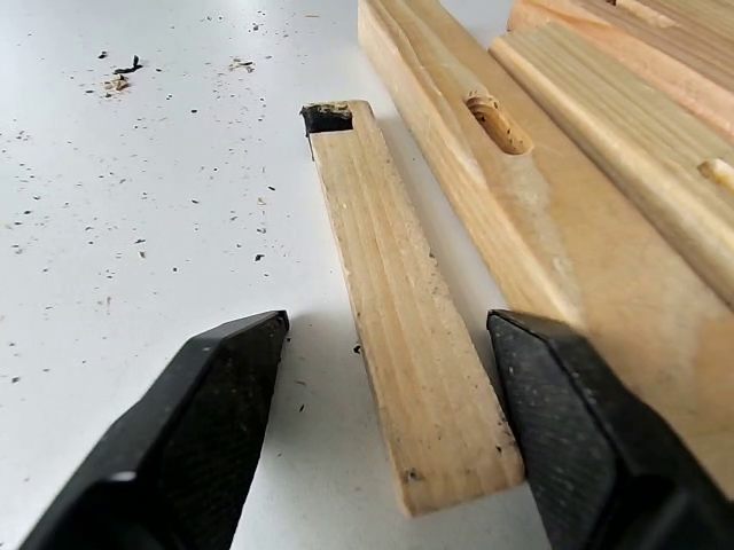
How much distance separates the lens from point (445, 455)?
74mm

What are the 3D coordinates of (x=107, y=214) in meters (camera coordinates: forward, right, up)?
(0.117, -0.091, 0.028)

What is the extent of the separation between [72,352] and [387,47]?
15.8 centimetres

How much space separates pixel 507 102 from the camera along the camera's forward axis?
0.123 metres

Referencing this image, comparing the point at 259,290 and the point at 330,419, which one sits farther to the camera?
the point at 259,290

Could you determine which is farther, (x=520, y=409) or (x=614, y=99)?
(x=614, y=99)

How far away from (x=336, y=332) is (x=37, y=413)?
0.077m

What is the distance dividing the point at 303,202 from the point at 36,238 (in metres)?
0.086

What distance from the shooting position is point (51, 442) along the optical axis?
0.276 feet

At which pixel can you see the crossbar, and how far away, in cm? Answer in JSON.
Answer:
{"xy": [395, 334], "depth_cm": 8.7}

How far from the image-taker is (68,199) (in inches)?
4.70

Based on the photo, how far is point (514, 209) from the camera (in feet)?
0.329

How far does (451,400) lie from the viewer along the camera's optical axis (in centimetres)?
8.1

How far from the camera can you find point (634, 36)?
14.7 centimetres

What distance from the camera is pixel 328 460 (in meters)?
0.077

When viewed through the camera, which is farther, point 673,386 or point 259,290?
point 259,290

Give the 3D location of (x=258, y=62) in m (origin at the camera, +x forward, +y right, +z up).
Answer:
(0.162, -0.056, 0.109)

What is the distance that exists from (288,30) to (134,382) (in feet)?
0.595
